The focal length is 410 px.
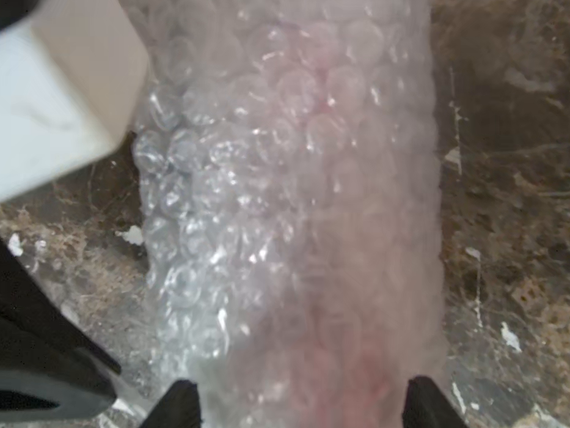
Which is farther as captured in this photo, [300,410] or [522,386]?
[522,386]

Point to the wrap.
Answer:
(275, 118)

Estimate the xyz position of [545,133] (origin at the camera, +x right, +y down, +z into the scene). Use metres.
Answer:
(0.086, -0.025, 0.129)

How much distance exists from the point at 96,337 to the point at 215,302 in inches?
4.69

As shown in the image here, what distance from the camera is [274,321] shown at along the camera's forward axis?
0.093 metres

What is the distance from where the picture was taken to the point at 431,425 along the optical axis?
0.270ft

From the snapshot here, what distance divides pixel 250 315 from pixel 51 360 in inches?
2.61

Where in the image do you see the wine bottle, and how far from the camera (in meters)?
(344, 392), 0.096 meters

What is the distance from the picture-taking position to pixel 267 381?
95 mm

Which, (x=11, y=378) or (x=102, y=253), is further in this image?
(x=102, y=253)

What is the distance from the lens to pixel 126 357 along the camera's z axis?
0.610ft

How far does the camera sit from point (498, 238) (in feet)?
0.453

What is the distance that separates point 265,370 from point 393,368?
0.030 metres

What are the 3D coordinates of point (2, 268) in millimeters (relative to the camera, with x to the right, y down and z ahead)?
(-76, 13, 116)

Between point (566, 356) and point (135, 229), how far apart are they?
0.541 feet

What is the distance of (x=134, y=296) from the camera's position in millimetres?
181

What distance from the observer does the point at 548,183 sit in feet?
0.431

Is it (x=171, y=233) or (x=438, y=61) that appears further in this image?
(x=438, y=61)

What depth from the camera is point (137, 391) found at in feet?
0.613
